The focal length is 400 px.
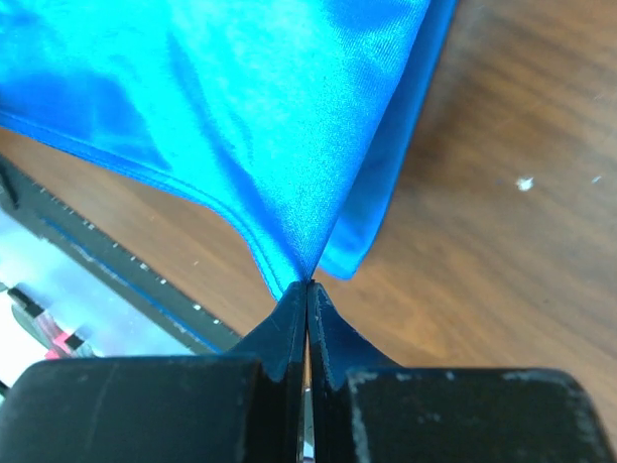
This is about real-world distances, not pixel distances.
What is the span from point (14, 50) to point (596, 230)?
0.271 metres

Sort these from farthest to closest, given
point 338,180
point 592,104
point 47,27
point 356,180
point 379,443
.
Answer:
point 47,27 > point 356,180 > point 338,180 > point 592,104 > point 379,443

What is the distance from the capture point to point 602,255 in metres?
0.143

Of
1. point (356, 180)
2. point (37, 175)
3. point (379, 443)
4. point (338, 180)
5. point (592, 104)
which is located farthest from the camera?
point (37, 175)

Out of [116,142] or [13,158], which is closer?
[116,142]

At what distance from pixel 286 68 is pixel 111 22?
0.299 ft

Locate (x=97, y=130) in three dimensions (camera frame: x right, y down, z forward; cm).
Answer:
(-10.8, -5.1, 20.3)

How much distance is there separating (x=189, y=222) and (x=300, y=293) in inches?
7.17

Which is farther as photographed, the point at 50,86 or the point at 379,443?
the point at 50,86

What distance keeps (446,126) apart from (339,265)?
94 millimetres

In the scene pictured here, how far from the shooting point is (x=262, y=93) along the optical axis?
161mm

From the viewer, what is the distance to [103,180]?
31.7 centimetres

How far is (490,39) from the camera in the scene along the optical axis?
0.395 ft

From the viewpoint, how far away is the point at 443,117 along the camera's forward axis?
143 millimetres

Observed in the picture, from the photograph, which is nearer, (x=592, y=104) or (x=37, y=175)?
(x=592, y=104)

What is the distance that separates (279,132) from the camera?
0.162 metres

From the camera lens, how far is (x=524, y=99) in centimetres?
12.5

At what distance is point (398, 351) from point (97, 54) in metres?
0.233

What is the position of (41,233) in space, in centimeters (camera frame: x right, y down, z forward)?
(-32.3, 0.2, 47.8)

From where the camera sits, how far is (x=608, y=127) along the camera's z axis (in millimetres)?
118

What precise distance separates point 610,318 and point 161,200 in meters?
0.269

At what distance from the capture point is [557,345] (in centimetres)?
18.0

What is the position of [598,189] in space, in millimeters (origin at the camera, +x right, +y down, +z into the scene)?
(96, -14, 130)
